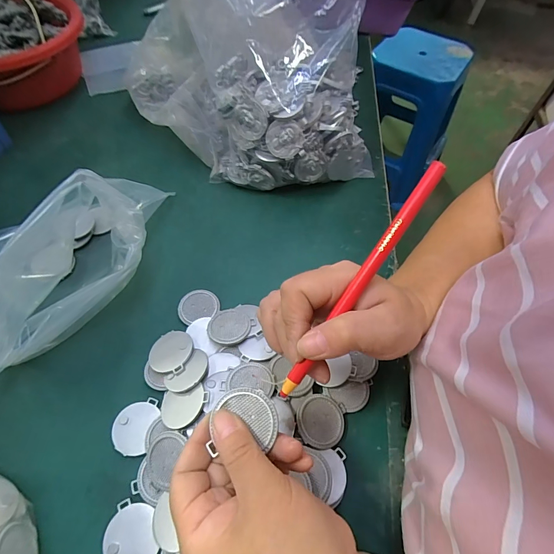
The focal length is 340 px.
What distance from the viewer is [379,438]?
28.4cm

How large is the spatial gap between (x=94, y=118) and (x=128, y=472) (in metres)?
0.476

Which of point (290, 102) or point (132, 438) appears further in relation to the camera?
point (290, 102)

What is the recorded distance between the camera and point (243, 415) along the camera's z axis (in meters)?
0.205

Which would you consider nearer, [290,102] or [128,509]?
[128,509]

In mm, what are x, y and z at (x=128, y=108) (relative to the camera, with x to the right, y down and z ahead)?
(-218, -246, 498)

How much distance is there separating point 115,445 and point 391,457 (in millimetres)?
224

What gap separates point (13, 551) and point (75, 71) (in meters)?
0.601

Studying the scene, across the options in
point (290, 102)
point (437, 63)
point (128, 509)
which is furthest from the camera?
point (437, 63)

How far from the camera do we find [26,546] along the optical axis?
0.222 meters

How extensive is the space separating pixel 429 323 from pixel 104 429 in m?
0.271

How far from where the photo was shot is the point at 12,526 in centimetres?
22.3

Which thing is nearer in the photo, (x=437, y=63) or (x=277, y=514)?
(x=277, y=514)

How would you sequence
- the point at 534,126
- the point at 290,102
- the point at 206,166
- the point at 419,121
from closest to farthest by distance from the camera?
the point at 290,102
the point at 206,166
the point at 419,121
the point at 534,126

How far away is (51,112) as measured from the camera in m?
0.503

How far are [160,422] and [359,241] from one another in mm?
276

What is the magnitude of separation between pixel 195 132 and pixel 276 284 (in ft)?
0.765

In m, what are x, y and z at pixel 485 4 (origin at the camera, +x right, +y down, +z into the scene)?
(1.047, -1.366, 1.705)

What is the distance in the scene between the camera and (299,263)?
1.234ft

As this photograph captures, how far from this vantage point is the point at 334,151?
1.280 feet

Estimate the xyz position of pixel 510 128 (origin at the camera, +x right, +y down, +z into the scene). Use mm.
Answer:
(1085, -690, 1583)

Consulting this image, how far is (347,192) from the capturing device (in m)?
0.438

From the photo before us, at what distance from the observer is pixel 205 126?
0.471 metres
